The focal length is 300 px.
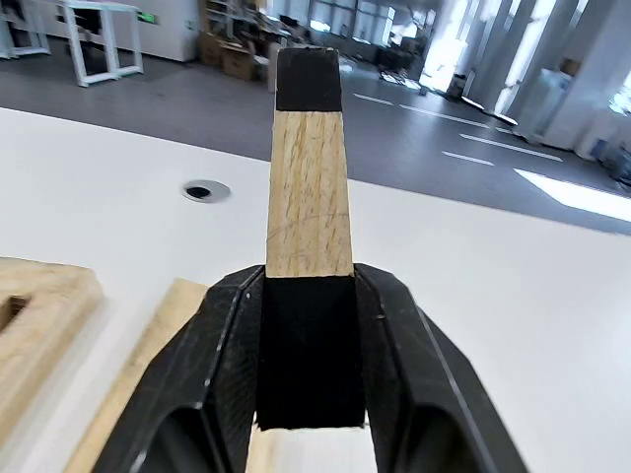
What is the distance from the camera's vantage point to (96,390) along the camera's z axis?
0.167 m

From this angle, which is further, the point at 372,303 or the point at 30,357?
the point at 30,357

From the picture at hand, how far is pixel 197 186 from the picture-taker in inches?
14.51

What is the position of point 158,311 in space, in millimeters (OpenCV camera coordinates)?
(-97, 36, 191)

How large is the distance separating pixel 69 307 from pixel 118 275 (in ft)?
0.189

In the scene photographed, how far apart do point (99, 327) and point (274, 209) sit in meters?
0.173

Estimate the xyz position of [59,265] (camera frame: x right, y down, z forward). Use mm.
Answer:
(-166, 6, 197)

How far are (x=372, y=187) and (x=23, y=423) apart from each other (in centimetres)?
45.6

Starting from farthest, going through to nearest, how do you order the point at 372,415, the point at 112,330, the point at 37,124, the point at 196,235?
the point at 37,124 > the point at 196,235 > the point at 112,330 > the point at 372,415

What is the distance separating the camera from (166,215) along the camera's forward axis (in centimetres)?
31.2

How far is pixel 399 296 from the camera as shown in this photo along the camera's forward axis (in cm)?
7.1

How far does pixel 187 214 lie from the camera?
1.048 ft

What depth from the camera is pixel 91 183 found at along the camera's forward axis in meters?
0.327

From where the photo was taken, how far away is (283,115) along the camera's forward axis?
0.364 feet

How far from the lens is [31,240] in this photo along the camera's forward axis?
243 mm

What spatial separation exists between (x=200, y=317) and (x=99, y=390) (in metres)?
0.152

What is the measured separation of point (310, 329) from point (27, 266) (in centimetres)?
20.9

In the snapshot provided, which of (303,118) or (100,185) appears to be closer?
(303,118)

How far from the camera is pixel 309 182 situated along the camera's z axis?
0.102 metres

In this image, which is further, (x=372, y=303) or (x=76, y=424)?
(x=76, y=424)

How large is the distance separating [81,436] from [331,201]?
0.170 metres

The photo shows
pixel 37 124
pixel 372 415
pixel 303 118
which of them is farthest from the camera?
pixel 37 124

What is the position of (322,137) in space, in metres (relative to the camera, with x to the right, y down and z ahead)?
(0.004, -0.043, 0.108)
